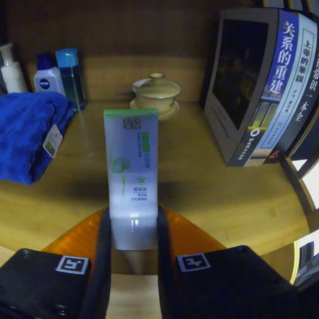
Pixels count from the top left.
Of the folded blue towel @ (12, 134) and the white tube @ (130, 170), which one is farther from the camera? The folded blue towel
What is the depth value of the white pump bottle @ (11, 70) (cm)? About 29.5 cm
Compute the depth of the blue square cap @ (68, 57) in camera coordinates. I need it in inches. About 10.8 in
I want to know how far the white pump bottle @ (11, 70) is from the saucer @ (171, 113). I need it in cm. About 34.6 cm
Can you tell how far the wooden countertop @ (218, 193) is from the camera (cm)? About 20.0 cm
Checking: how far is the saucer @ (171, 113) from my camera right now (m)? About 0.315 m
